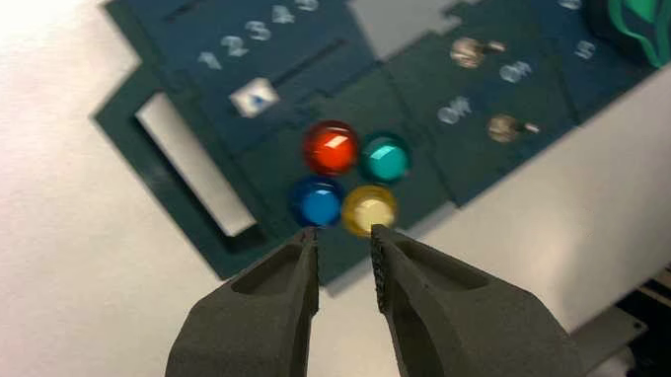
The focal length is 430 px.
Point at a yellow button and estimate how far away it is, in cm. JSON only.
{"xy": [370, 211], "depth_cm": 25.0}
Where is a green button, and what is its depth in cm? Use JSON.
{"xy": [385, 159], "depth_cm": 24.8}
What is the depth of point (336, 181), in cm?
25.3
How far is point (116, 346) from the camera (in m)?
0.34
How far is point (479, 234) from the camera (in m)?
0.39
